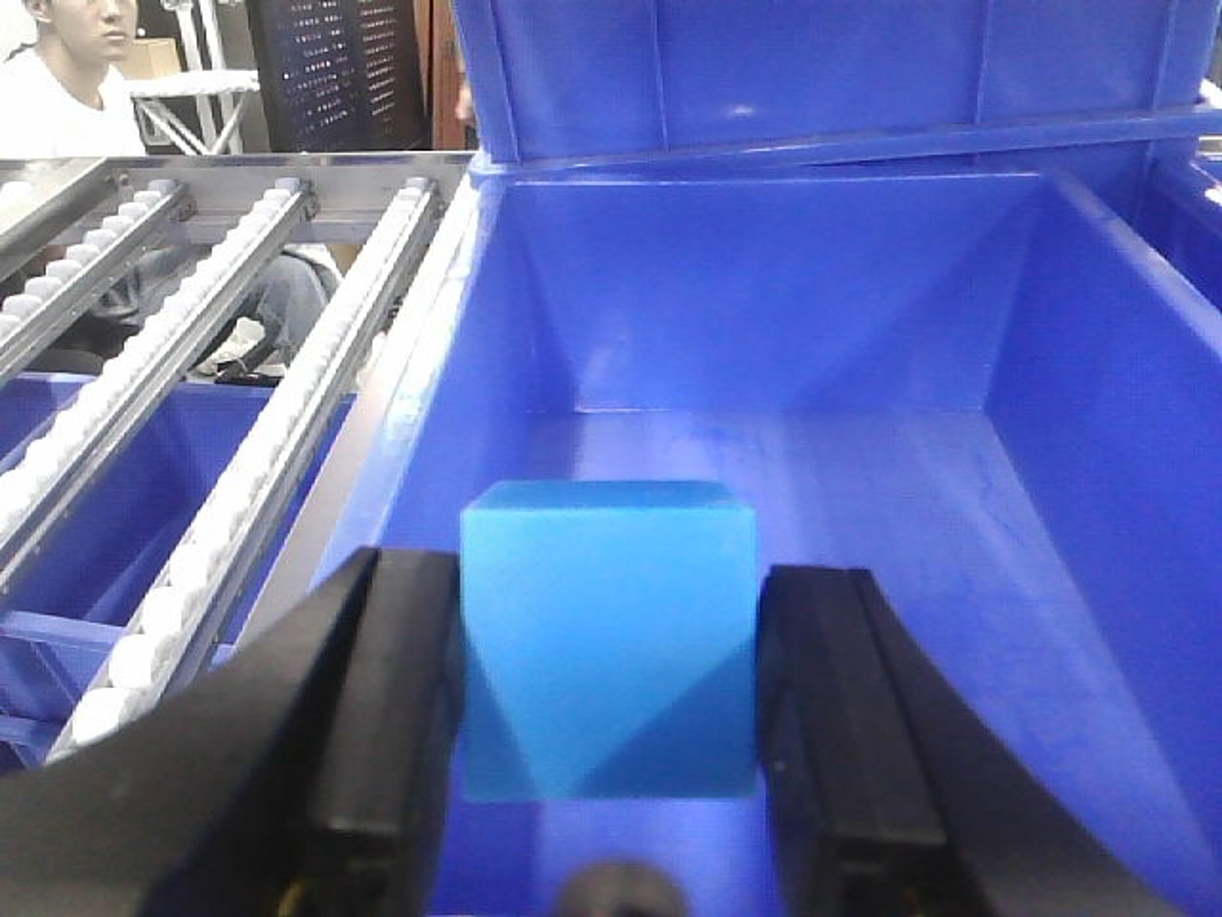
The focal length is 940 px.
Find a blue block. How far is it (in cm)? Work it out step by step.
Position in the image: (602, 639)
Edge pixels: (610, 482), (610, 797)
Size in pixels = 797 − 482 = 315 px
Physical size ≈ 3.8 cm
Distance from the camera = focal length × physical size ÷ size in pixels = 940 × 3.8 ÷ 315 = 11.3 cm
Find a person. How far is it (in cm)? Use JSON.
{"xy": [69, 69], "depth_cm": 174.9}
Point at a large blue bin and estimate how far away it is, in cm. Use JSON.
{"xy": [802, 323], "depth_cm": 61.1}
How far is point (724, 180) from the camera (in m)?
0.57
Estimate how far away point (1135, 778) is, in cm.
40.8
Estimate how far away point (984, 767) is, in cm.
7.9
